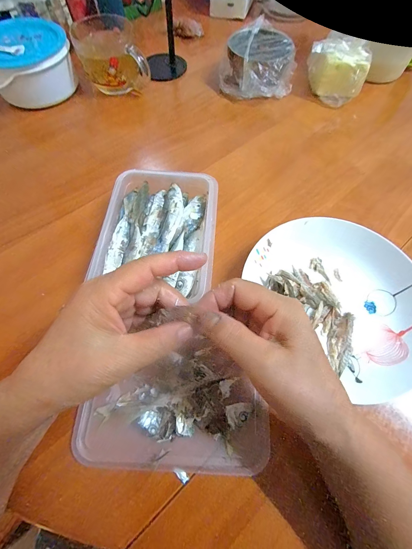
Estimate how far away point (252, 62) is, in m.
0.426
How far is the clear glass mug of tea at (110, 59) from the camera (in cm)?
46.2
